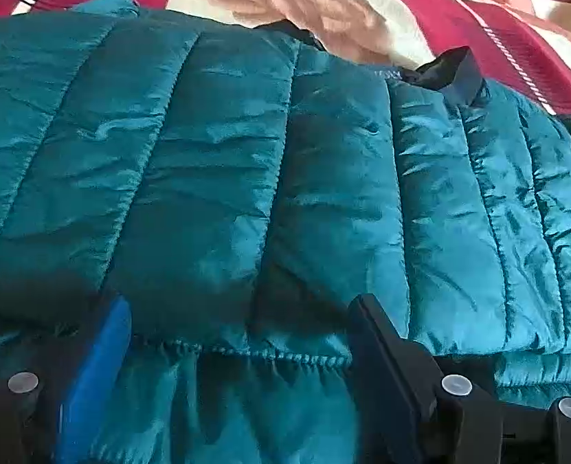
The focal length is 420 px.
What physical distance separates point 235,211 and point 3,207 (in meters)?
0.087

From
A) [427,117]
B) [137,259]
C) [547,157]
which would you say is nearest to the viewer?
[137,259]

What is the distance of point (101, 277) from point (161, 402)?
4.5 centimetres

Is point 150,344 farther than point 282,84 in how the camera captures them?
No

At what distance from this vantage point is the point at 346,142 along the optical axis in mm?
172

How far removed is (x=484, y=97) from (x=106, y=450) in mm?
306

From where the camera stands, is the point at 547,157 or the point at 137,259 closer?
the point at 137,259

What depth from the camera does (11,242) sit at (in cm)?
12.7

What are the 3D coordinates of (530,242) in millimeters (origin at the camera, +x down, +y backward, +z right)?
(7, -183, 121)

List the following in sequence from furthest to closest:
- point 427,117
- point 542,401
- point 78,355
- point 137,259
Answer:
point 427,117 > point 542,401 > point 137,259 > point 78,355

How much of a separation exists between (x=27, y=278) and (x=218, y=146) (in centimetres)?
8.6

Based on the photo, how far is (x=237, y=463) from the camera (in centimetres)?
11.8

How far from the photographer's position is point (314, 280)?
0.459 ft

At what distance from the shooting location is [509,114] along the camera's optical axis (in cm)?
26.9

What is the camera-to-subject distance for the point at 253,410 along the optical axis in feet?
0.423

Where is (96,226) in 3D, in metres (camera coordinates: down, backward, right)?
(-0.001, -0.135, -0.065)

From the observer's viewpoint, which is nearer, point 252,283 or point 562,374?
point 252,283

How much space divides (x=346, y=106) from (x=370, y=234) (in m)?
0.067

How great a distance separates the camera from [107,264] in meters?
0.130

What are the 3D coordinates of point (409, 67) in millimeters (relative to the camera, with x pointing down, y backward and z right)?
(-142, -341, 112)

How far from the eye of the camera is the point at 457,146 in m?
0.199

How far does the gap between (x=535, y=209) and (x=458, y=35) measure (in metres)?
0.309

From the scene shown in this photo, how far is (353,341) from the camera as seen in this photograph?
0.368 ft
